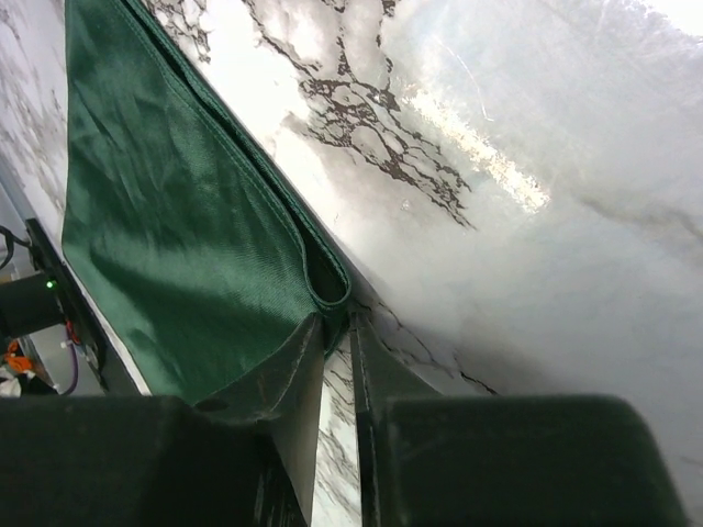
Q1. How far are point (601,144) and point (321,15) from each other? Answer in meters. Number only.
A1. 0.08

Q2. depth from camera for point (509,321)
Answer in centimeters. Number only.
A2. 11

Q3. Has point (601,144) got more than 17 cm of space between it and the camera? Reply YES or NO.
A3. NO

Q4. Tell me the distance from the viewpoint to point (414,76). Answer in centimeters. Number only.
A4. 11

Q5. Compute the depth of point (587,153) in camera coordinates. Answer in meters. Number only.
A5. 0.09

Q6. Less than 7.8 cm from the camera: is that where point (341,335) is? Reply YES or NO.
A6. NO

